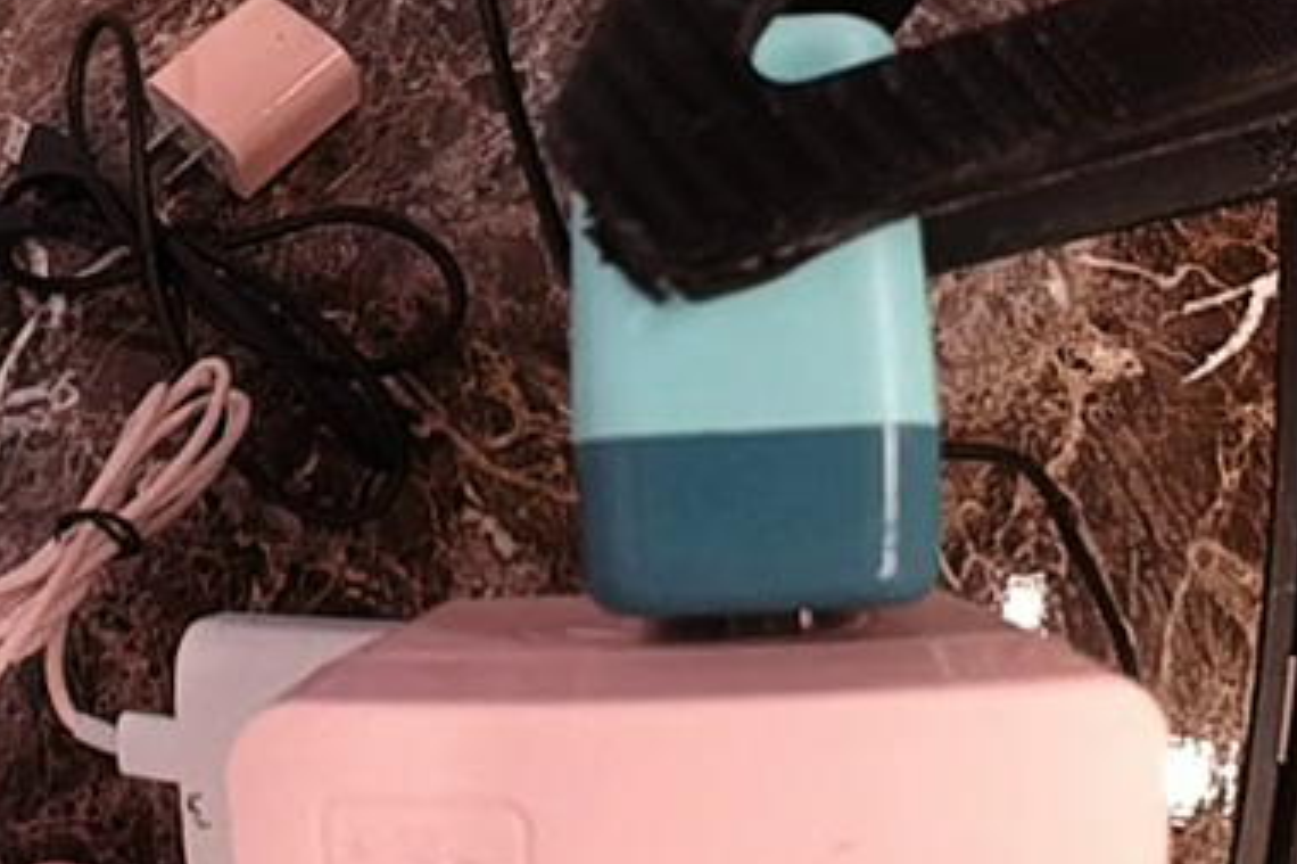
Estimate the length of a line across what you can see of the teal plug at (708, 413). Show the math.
Real size ≈ 2.5 cm
Edges: (575, 413), (936, 413)
Size in pixels = 936 - 575 = 361 px
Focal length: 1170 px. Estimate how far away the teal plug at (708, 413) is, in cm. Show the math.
Distance = focal length × real size / size in pixels = 1170 × 2.5 / 361 = 8.1 cm
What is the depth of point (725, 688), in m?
0.069
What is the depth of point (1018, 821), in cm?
6.5
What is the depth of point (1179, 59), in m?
0.069
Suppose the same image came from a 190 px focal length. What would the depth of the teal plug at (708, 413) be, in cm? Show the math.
Distance = focal length × real size / size in pixels = 190 × 2.5 / 361 = 1.3 cm
